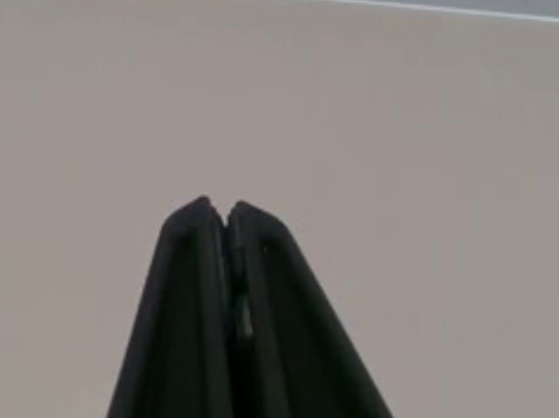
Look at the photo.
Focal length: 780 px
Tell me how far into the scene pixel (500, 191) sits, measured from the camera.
0.526 metres
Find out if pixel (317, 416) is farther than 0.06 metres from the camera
yes
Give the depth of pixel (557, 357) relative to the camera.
0.417 metres
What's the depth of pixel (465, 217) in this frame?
0.498 metres
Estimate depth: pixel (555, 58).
0.682 metres
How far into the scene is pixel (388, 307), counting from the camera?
0.428 metres
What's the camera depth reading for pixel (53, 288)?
0.402 metres
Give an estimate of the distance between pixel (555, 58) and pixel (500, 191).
0.210 metres
